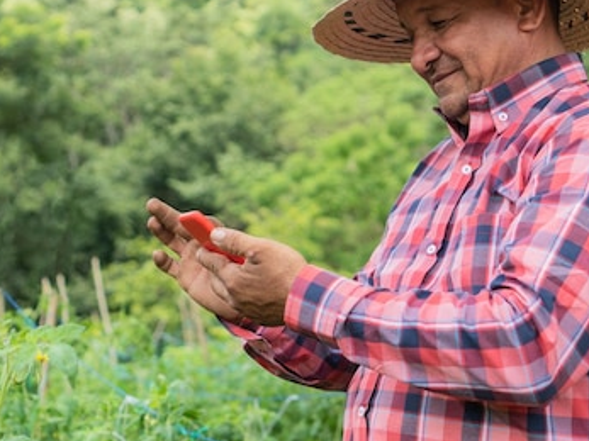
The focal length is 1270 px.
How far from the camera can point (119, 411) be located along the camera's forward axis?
260 centimetres

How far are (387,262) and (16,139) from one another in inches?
739

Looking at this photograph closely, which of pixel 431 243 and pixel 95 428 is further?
pixel 95 428

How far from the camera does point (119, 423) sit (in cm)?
263

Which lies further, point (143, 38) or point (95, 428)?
point (143, 38)

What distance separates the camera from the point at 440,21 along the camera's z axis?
63.2 inches

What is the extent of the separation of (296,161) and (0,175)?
4718mm

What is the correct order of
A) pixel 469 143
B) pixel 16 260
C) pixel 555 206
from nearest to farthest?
pixel 555 206, pixel 469 143, pixel 16 260

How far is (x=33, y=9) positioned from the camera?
1966cm

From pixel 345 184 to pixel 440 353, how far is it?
1660cm

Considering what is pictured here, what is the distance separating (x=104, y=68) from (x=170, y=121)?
13.2 feet

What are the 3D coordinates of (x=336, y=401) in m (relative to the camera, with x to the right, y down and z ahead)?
(0.14, 0.59, 4.16)

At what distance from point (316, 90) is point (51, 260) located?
20.0 feet

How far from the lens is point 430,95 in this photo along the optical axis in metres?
19.9

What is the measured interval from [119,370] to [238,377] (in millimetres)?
743

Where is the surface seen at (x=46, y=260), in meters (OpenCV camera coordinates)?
(-4.23, 0.68, 21.63)

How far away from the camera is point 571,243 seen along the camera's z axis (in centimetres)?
128

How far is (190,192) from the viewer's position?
77.3 ft

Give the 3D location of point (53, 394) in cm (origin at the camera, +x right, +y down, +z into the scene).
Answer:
(-71, 52, 377)

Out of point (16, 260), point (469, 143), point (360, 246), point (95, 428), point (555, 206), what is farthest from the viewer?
point (16, 260)

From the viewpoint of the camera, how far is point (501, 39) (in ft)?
5.16

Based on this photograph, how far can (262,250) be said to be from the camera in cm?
138
